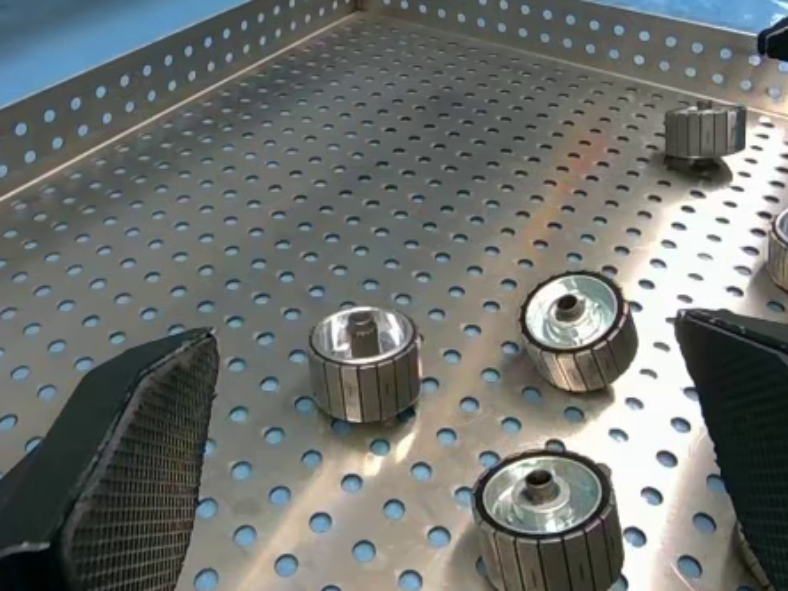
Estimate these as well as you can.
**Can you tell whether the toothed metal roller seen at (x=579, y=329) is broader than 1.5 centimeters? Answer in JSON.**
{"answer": true}

